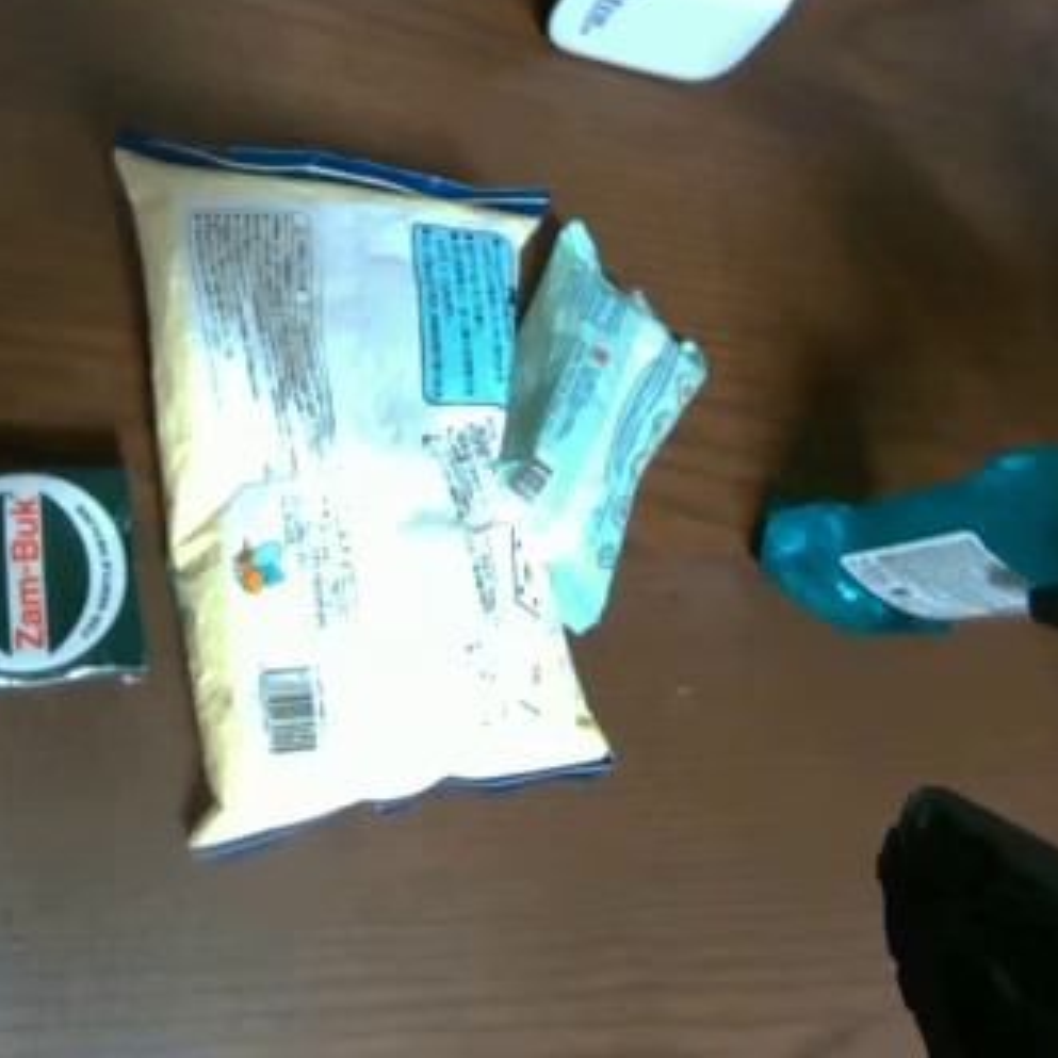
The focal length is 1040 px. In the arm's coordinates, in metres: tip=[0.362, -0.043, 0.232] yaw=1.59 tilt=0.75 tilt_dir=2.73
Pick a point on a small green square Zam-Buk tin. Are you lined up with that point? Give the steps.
Small green square Zam-Buk tin: at (27, 532)
Spot straight below the gripper: (88, 746)
Gap right in the image ~ -0.024 m
Gap up in the image ~ 0.059 m
Image right, in the arm's axes = (cos(yaw), sin(yaw)) = (cos(1.59), sin(1.59)) = (-0.019, 1.000)
Image up, in the arm's axes = (-sin(yaw), cos(yaw)) = (-1.000, -0.019)
Move = gap right * image right + gap up * image up = -0.024 * (-0.019, 1.000) + 0.059 * (-1.000, -0.019) = (-0.059, -0.025) m
Target = tip + move = (0.362, -0.043) + (-0.059, -0.025) = (0.303, -0.068) m
Distance to move = sqrt((-0.059)**2 + (-0.025)**2) = 0.064 m
Lined up (within 0.02 m)? 0.064 >= 0.02, so no
